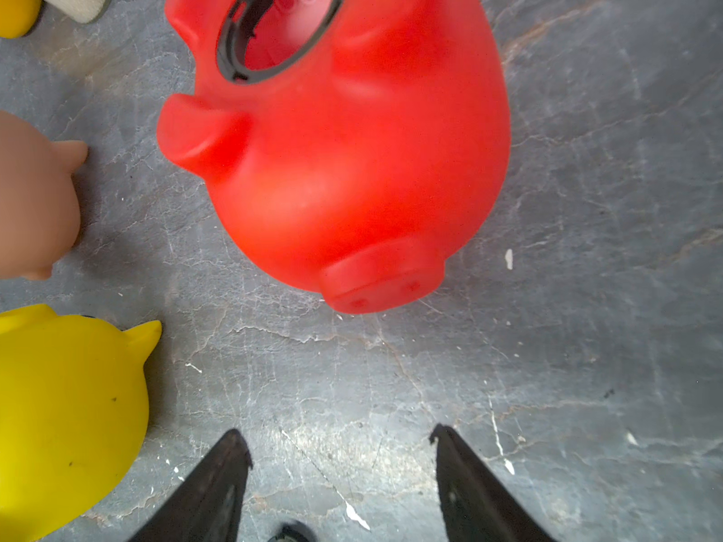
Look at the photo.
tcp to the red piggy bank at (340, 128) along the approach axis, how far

About 1.3 centimeters, forward only.

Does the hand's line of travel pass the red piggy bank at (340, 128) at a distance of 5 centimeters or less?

Nope

